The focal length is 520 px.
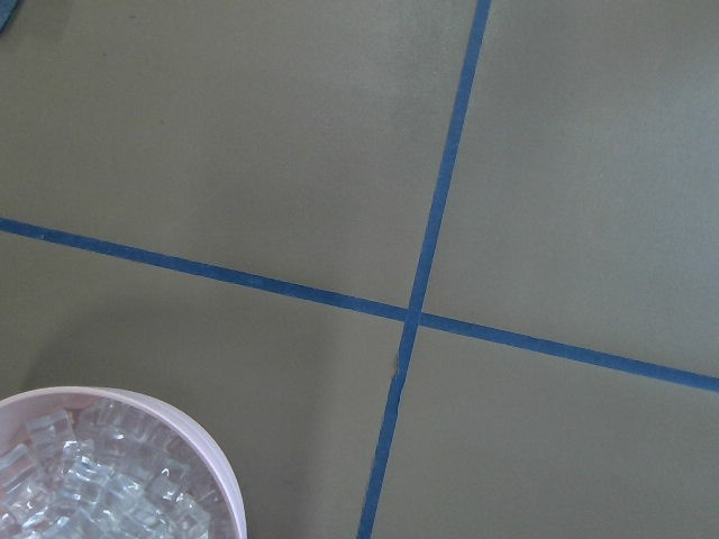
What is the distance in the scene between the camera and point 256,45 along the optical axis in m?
0.399

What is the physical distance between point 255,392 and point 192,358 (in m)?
0.054

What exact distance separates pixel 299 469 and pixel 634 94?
0.375m

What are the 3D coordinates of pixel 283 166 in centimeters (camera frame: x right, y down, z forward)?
(-5.9, -7.7, 39.4)

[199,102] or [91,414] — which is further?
[199,102]

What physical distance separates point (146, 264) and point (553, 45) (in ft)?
1.146

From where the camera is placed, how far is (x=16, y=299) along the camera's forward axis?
396mm

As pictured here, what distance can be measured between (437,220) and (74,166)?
0.281 meters

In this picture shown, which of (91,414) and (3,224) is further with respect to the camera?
(3,224)

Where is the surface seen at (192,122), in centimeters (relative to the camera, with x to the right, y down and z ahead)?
(-12.9, -11.1, 39.8)

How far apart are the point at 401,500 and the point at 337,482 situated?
1.92 inches

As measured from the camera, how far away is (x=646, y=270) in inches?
15.07

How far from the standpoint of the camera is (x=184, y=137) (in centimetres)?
39.8

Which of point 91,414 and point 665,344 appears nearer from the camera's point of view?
point 91,414

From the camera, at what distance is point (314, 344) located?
15.28 inches

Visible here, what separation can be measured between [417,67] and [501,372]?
9.33 inches

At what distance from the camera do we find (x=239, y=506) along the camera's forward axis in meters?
0.311

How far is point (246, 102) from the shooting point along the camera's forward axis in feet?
1.303

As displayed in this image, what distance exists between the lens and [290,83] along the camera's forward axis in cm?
39.7

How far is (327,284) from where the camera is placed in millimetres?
390

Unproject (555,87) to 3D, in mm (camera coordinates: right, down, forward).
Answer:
(146, -136, 390)
